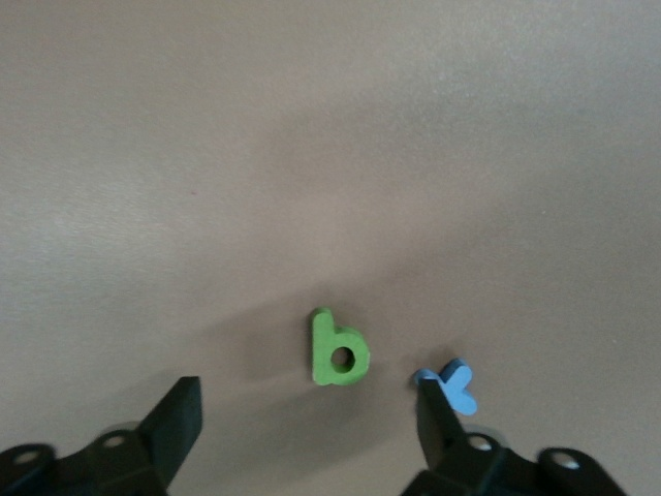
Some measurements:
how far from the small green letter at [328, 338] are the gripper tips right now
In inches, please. 1.1
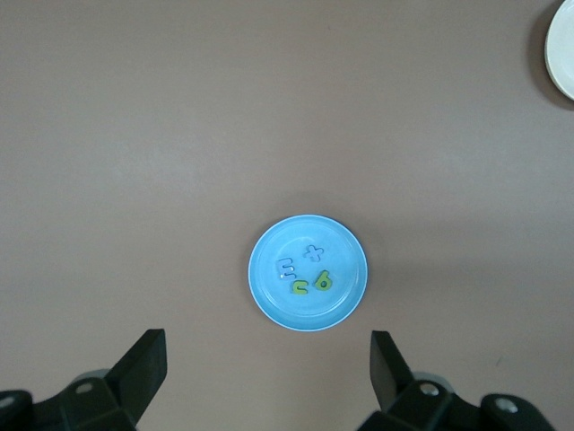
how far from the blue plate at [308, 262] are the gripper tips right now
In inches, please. 17.3
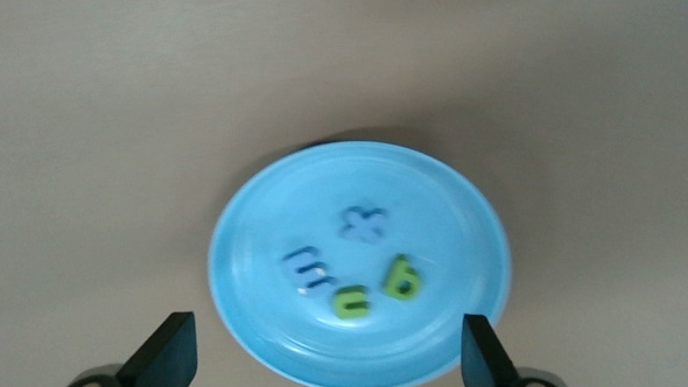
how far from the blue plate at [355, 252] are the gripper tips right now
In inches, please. 6.2
